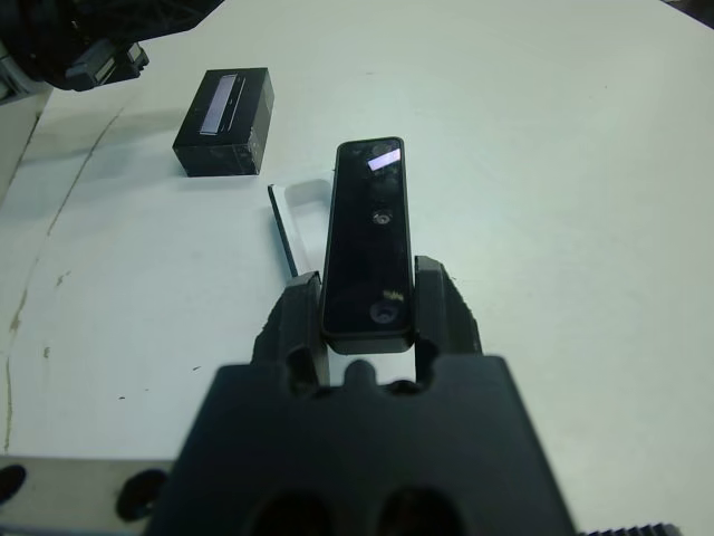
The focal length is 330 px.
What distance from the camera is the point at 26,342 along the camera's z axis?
174 mm

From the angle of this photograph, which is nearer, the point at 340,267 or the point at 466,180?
the point at 340,267

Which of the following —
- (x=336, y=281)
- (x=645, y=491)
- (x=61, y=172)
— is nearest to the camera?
(x=336, y=281)

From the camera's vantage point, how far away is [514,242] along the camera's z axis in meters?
0.215

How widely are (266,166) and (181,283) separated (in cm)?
11.0

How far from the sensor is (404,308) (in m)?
0.101

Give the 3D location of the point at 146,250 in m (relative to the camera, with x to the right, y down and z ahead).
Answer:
(-0.141, -0.023, 0.209)

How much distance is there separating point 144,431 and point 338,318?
0.413 feet

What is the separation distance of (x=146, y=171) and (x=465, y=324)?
268 millimetres

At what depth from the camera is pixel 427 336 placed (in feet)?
0.265

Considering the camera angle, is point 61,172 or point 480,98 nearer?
point 61,172

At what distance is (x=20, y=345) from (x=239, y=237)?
0.129m

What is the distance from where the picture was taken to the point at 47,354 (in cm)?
17.2

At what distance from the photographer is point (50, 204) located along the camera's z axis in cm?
22.7

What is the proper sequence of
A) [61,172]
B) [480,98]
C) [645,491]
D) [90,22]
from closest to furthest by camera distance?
[645,491] → [90,22] → [61,172] → [480,98]

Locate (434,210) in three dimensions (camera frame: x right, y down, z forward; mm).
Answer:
(46, -53, 229)

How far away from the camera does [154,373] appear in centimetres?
17.0

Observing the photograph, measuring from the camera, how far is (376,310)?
102 millimetres

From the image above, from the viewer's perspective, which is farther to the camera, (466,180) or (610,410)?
(466,180)

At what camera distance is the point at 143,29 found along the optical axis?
0.650ft

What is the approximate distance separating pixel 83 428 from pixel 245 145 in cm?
18.7

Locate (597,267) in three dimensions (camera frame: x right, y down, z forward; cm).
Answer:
(14.2, -1.2, 20.5)

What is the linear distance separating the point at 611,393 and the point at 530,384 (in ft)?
0.131
